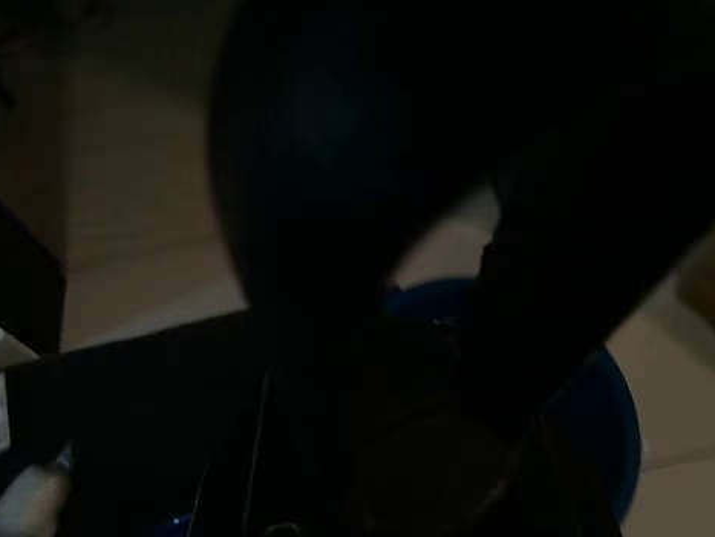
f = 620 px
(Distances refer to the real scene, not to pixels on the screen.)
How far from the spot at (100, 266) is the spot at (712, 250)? 86.5 centimeters
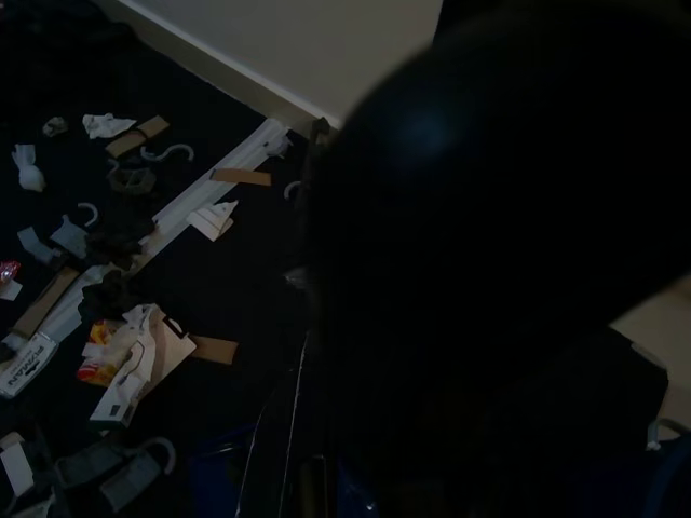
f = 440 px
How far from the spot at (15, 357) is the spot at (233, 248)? 37.6 centimeters
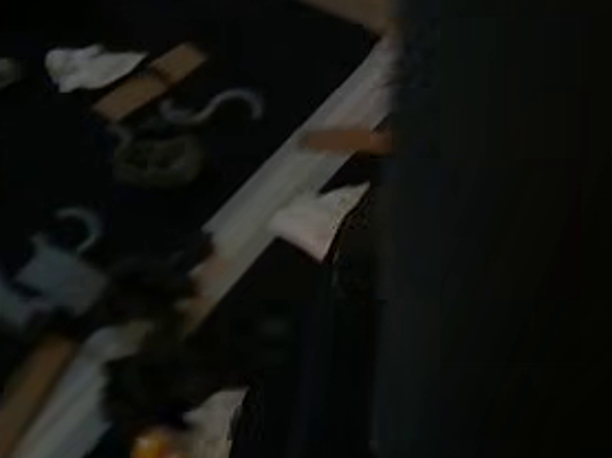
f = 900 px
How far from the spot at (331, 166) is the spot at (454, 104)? 88.7 centimeters
